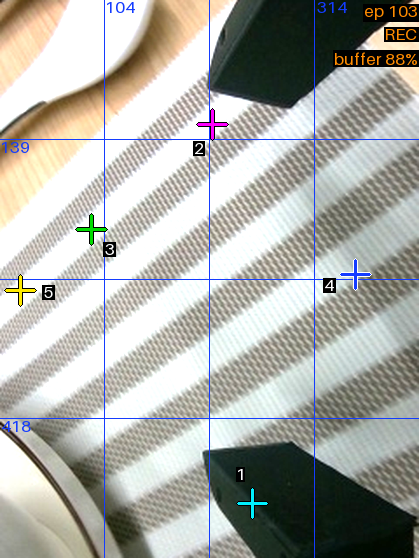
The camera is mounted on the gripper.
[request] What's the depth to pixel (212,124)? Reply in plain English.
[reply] It's roughly 13.6cm from the lens.
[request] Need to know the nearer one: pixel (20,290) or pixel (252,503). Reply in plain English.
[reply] That would be pixel (252,503).
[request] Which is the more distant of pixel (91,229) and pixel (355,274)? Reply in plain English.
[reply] pixel (91,229)
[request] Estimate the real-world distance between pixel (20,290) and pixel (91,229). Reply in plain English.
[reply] Roughly 4.5cm in a straight line.
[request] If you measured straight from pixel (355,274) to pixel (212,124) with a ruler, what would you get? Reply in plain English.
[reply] Looks like 7.2cm.
